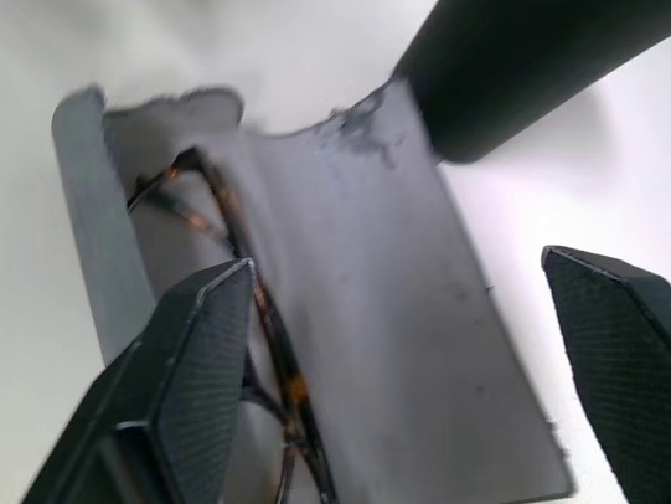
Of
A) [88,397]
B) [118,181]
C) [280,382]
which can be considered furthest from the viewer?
[280,382]

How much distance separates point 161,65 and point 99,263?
9.6 centimetres

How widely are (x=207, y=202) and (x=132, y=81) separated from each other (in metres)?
0.054

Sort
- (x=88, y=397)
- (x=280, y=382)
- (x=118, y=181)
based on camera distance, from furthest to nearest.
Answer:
(x=280, y=382), (x=118, y=181), (x=88, y=397)

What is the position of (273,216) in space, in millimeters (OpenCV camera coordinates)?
(-23, -13, 182)

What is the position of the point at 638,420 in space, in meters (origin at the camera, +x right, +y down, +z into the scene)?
(0.043, 0.024, 0.069)

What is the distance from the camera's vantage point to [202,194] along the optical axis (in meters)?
0.171

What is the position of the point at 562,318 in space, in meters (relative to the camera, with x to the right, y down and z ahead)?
(0.044, 0.013, 0.093)

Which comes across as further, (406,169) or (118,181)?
(406,169)

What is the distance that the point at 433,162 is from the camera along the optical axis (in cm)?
20.5

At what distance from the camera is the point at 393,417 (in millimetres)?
170

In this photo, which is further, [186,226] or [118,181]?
[186,226]

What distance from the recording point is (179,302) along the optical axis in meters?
0.075

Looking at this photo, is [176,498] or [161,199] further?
[161,199]

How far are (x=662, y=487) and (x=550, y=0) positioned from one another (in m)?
0.133

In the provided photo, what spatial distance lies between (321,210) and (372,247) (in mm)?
24

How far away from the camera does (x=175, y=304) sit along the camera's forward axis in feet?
0.246

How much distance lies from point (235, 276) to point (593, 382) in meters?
0.064

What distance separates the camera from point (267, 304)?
170 mm

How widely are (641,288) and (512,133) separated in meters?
0.142

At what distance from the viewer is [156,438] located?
5.9 cm

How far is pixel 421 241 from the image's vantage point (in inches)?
7.60

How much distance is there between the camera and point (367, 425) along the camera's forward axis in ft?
0.550
